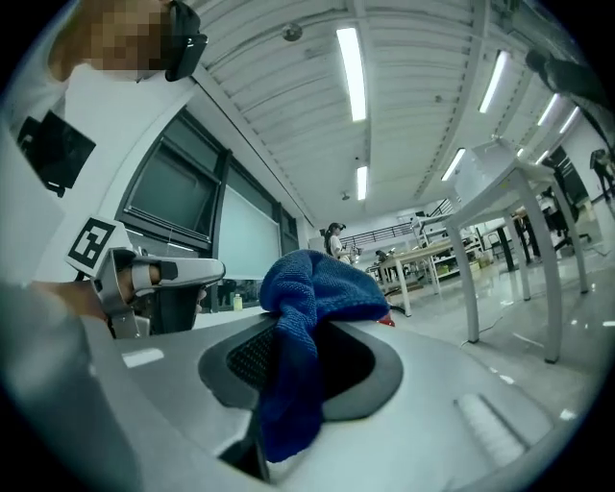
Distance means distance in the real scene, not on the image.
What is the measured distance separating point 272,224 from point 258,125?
1735 mm

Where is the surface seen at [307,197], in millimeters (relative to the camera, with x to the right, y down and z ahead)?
(41, -1157, 3582)

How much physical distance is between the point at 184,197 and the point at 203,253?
0.596 metres

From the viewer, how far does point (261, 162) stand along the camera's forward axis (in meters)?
2.159

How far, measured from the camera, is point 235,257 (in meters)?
1.725

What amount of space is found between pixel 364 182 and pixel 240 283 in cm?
285.4

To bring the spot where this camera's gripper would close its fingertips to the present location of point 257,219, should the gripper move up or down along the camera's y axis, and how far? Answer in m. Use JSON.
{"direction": "up", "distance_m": 0.450}

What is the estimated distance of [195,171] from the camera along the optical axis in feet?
4.179

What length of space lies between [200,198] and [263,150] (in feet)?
4.418

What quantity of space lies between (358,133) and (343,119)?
0.392m

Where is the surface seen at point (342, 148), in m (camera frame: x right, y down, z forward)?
(0.665, -1.695, 2.296)

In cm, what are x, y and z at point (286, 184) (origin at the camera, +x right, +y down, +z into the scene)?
(-38.5, -123.0, 288.7)

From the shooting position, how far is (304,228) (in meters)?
3.888

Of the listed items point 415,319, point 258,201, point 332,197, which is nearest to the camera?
point 415,319

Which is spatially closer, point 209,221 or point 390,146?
point 209,221

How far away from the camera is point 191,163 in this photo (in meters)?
1.160

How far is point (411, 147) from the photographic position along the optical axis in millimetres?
2235

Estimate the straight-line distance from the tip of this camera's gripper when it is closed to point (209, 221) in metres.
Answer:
1.607

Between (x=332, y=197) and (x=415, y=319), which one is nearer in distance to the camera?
(x=415, y=319)

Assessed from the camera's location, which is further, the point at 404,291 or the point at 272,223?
the point at 272,223

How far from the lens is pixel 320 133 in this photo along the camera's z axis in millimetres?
1978

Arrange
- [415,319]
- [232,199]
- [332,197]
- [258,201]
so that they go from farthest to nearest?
[332,197], [258,201], [232,199], [415,319]

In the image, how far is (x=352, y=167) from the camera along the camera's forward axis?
9.019 ft

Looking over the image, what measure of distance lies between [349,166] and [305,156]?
96.5 cm

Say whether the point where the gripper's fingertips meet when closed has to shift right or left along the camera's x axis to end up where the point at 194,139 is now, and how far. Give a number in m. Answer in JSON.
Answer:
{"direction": "left", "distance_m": 1.365}

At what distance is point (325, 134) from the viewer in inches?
78.79

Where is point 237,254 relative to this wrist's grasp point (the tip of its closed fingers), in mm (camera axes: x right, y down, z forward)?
(-857, 88, 1656)
